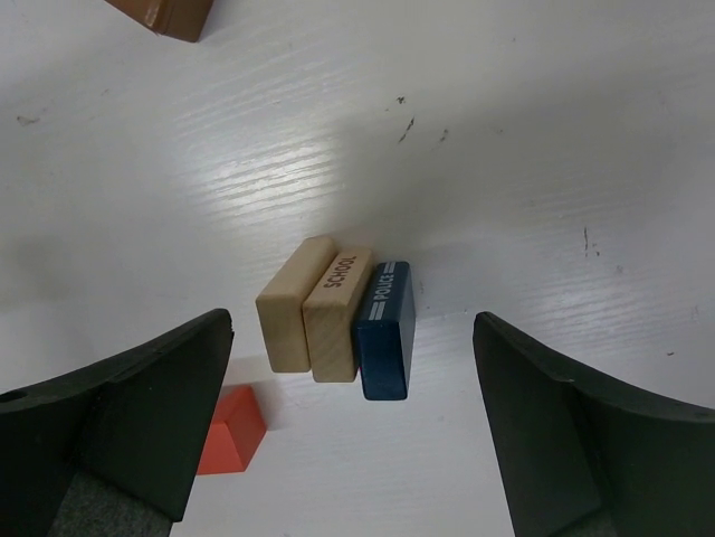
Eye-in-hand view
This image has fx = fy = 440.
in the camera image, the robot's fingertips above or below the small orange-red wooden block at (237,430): above
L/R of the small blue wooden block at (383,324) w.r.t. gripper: right
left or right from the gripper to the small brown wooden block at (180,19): left
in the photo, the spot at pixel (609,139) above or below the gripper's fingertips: above
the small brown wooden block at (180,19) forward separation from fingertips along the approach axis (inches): 3.4
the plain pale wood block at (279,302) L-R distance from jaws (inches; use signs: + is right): -0.9
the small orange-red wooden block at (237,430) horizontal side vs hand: left
